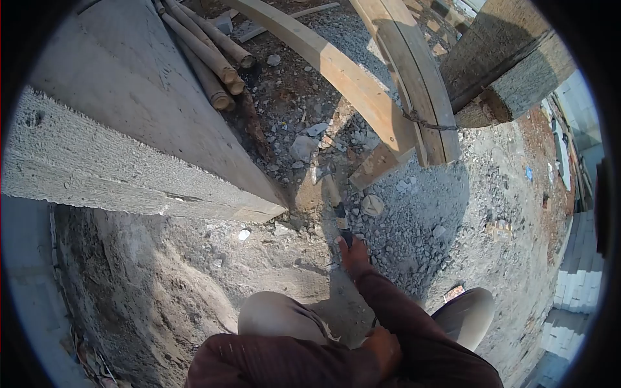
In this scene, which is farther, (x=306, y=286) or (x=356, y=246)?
(x=306, y=286)

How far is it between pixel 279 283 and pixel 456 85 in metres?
0.65

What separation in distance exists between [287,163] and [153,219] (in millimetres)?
579

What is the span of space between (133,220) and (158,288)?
316 mm

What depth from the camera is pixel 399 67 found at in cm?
14.7

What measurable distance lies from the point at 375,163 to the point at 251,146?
0.47m

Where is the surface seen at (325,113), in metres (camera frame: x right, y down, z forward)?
(0.072, -0.343, 0.655)

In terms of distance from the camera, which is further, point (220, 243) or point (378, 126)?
point (220, 243)

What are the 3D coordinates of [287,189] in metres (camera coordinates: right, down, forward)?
(-0.064, -0.064, 0.673)

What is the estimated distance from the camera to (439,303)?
592 millimetres

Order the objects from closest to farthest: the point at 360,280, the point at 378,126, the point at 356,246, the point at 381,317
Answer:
the point at 378,126
the point at 381,317
the point at 360,280
the point at 356,246

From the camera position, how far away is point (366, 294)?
44.8cm

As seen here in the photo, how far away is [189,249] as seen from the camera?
601mm

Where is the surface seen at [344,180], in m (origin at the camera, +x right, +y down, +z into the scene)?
(0.127, -0.094, 0.654)

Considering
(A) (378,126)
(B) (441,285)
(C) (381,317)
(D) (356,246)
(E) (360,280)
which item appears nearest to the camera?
(A) (378,126)

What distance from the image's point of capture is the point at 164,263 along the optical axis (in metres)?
0.61

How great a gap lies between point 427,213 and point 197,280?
2.904ft

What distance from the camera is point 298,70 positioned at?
63.1cm

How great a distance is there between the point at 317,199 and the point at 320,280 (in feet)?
0.87

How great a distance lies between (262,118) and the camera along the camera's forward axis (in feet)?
2.20

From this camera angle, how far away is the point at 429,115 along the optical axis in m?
0.16

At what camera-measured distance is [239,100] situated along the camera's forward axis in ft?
2.21

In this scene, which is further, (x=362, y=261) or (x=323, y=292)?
(x=323, y=292)
